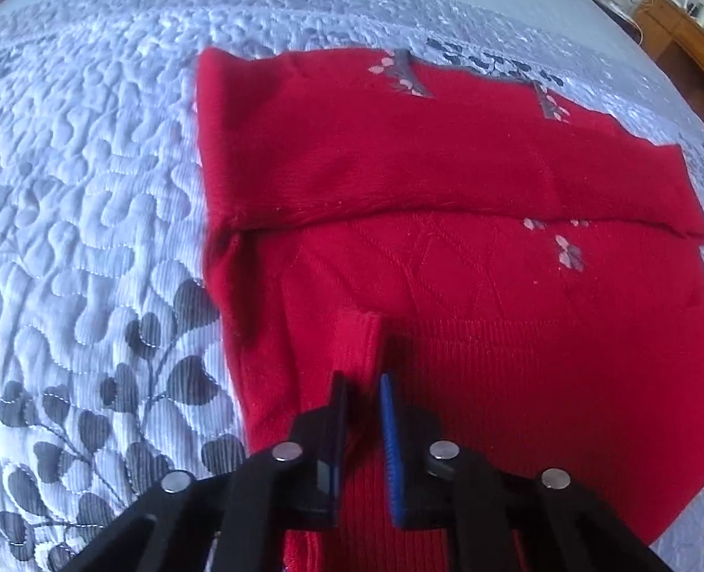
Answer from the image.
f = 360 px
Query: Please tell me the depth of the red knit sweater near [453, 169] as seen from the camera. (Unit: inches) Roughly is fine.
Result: I'd estimate 8 in.
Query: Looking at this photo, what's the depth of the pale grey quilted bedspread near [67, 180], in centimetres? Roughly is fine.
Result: I'd estimate 16 cm.
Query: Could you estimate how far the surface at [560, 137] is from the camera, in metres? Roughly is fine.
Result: 0.27 m from the camera.
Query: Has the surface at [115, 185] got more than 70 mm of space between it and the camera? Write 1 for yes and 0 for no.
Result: 1
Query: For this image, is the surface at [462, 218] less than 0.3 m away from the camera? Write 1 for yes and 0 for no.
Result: 1
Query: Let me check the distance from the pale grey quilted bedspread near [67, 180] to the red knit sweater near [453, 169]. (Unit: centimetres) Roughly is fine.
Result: 24 cm or so.
